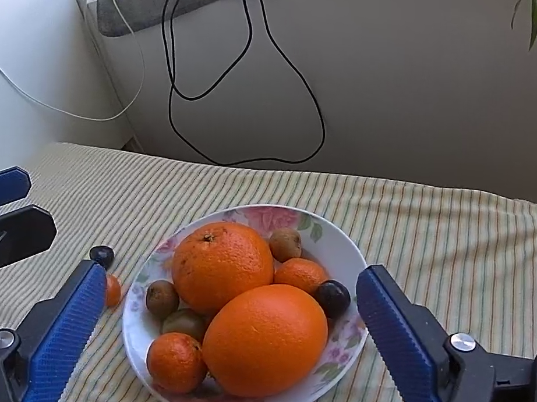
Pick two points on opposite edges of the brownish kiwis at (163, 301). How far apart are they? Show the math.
Real size ≈ 2.6 cm
Edge pixels: (150, 283), (171, 313)
Size in the image = √((171 - 150)² + (313 - 283)²) = 37 px
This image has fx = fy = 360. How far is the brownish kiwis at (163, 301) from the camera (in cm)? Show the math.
Distance = focal length · real size / size in the image = 360 · 2.6 / 37 = 25.3 cm
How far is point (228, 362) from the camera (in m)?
0.17
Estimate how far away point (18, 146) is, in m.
0.55
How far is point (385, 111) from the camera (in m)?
0.47
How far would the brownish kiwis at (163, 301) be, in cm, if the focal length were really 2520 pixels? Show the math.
Distance = focal length · real size / size in the image = 2520 · 2.6 / 37 = 177.1 cm
